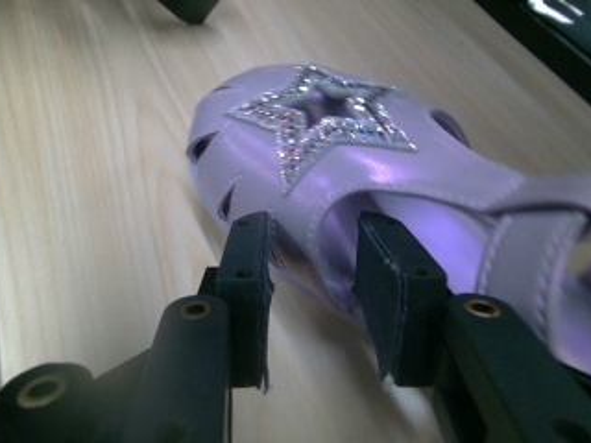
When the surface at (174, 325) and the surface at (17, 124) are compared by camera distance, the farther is the surface at (17, 124).
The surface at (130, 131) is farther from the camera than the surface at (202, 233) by 1 inch.
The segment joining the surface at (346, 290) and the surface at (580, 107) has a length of 5 inches.
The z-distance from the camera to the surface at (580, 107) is 6 inches.
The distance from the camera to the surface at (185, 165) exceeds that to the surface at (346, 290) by 2 inches.
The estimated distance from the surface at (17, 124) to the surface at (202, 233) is 4 inches.
